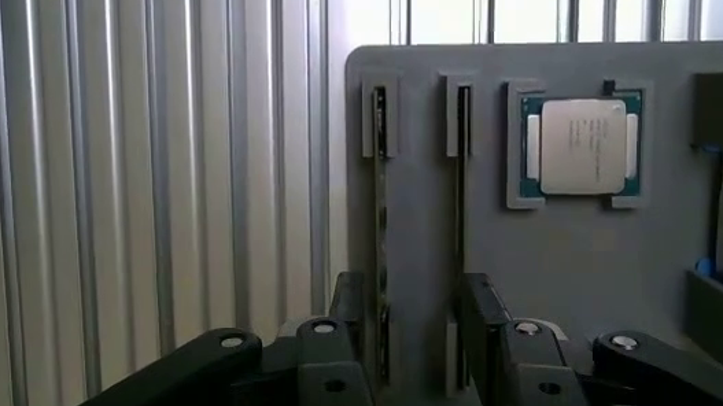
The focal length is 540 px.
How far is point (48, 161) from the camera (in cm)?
27.1
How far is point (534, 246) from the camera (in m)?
0.257
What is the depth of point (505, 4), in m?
0.256
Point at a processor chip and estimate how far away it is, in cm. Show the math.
Pixel: (582, 130)
Endpoints: (583, 99), (583, 194)
Apparent size = 194 - 99 = 95 px
True size ≈ 4.2 cm
Distance from the camera = focal length · true size / apparent size = 540 · 4.2 / 95 = 23.9 cm
